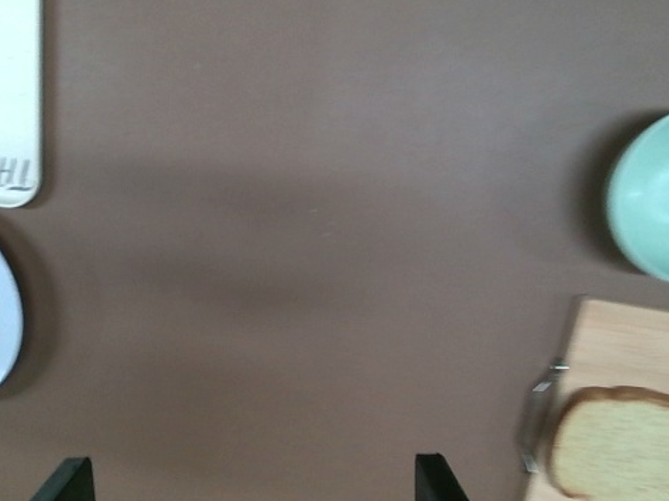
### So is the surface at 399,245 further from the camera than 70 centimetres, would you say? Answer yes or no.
No

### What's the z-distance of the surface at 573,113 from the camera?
Approximately 18.0 inches

